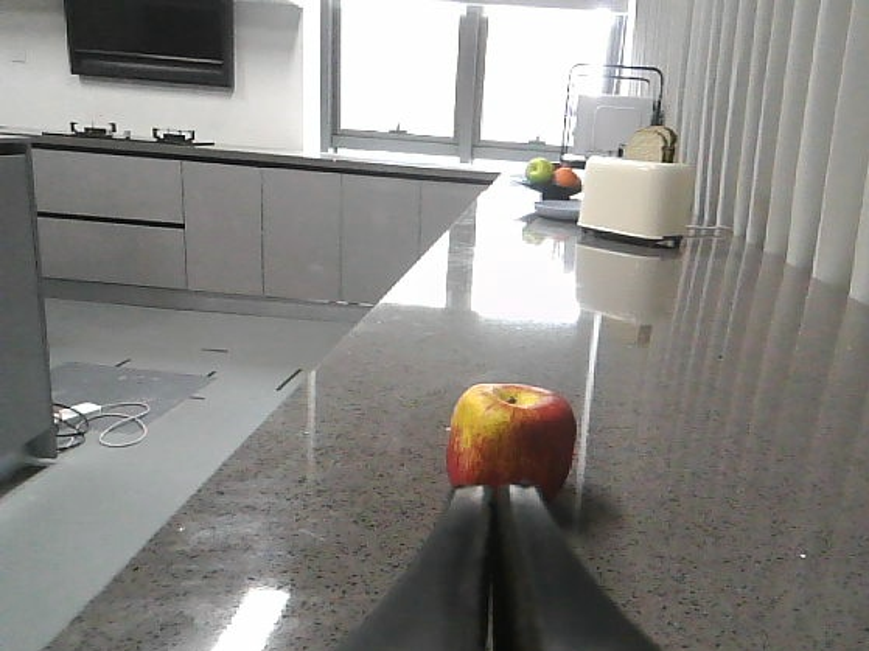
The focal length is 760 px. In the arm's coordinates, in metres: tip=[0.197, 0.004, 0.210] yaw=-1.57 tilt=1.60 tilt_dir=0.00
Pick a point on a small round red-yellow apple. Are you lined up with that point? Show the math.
Small round red-yellow apple: at (512, 442)
Going straight down, the gripper lands: below the picture
Gap right in the picture ≈ 0.020 m
Gap up in the picture ≈ 0.259 m
Picture right, in the arm's axes = (cos(yaw), sin(yaw)) = (cos(-1.57), sin(-1.57)) = (0.001, -1.000)
Picture up, in the arm's axes = (-sin(yaw), cos(yaw)) = (1.000, 0.001)
Move = gap right × picture right + gap up × picture up = 0.020 × (0.001, -1.000) + 0.259 × (1.000, 0.001) = (0.259, -0.020) m
New position = tip + move = (0.197, 0.004) + (0.259, -0.020) = (0.456, -0.016) m
Distance to move = √(0.259² + (-0.020)²) = 0.260 m
Lined up (within 0.02 m)? 0.260 ≥ 0.02, so no
